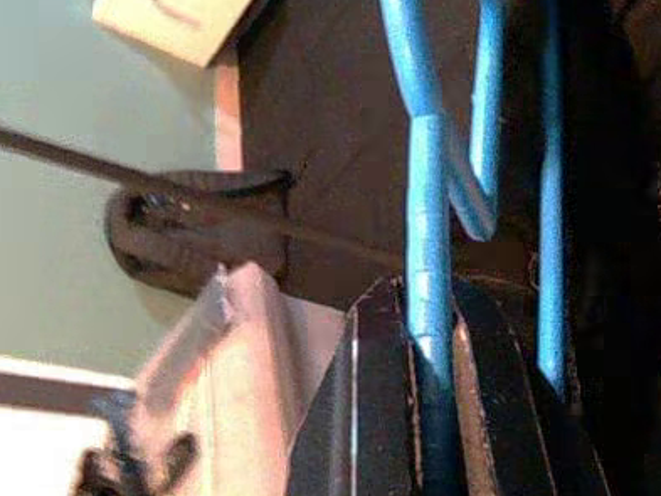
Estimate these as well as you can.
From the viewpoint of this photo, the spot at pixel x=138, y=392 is 109 centimeters away.
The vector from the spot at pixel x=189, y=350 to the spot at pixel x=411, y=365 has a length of 96 centimeters.
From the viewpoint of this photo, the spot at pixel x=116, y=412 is 105 centimeters away.
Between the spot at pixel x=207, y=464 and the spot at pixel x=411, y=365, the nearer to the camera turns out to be the spot at pixel x=411, y=365.
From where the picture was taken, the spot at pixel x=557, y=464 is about 7 centimeters away.
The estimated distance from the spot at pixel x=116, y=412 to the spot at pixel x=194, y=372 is 16 centimeters.
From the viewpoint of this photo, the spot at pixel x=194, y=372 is 99 centimeters away.
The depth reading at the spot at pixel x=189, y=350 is 101 centimeters.
